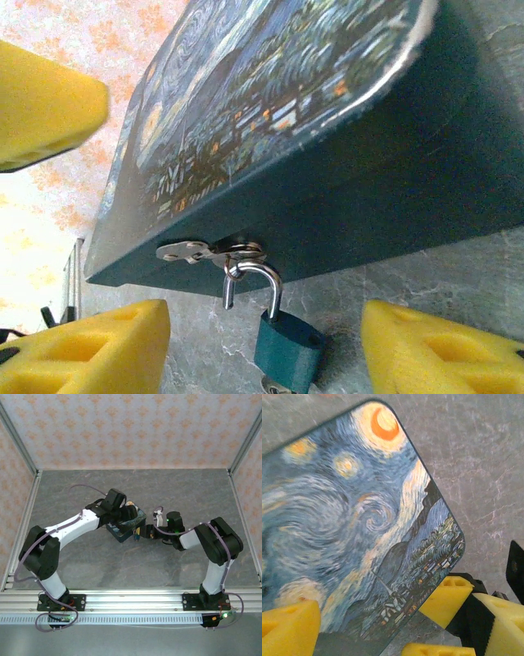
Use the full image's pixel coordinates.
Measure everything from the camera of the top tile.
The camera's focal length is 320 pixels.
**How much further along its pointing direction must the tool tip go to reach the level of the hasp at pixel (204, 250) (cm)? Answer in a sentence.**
For the fingertips to be even with the hasp at pixel (204, 250), the arm must advance 1 cm.

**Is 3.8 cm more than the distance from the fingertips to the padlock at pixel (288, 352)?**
yes

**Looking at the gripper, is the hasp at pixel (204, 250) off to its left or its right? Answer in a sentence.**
Measured against the claw, the hasp at pixel (204, 250) lies left.

